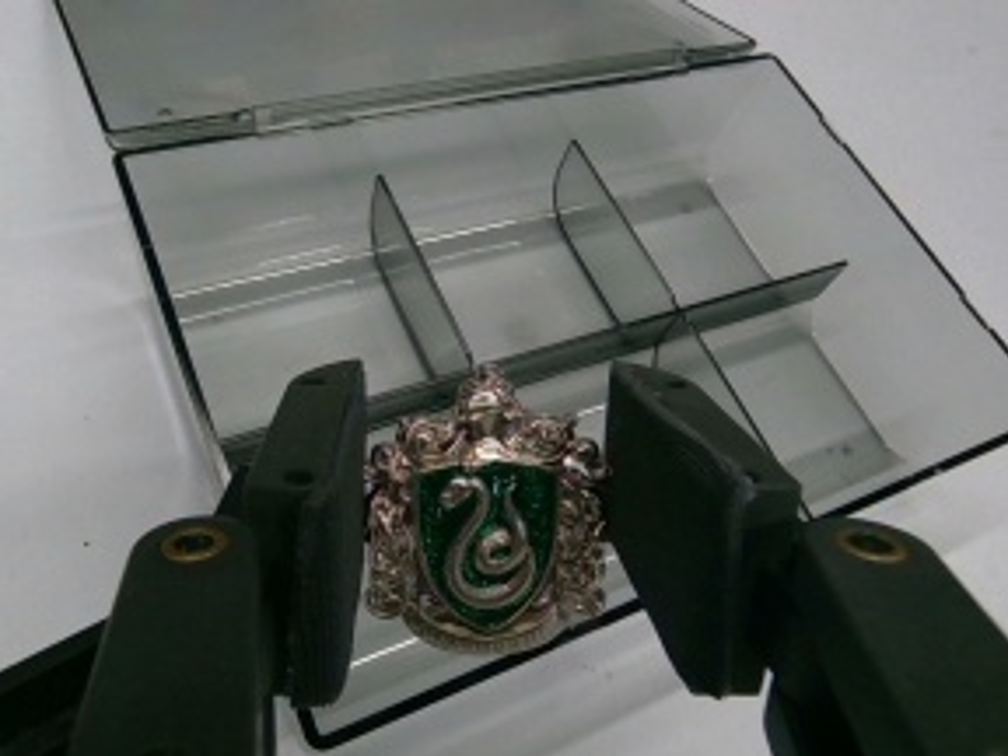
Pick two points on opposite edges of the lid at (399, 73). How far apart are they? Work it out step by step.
Real size ~ 14.6 cm
Edge pixels: (85, 73), (663, 73)
Apparent size = 663 - 85 = 578 px
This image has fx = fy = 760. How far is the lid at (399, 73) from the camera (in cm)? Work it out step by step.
Distance = focal length * real size / apparent size = 760 * 14.6 / 578 = 19.2 cm
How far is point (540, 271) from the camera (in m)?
0.218
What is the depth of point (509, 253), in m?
0.218
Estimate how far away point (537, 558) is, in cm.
9.2
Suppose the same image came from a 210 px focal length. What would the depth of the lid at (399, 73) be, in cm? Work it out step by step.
Distance = focal length * real size / apparent size = 210 * 14.6 / 578 = 5.3 cm
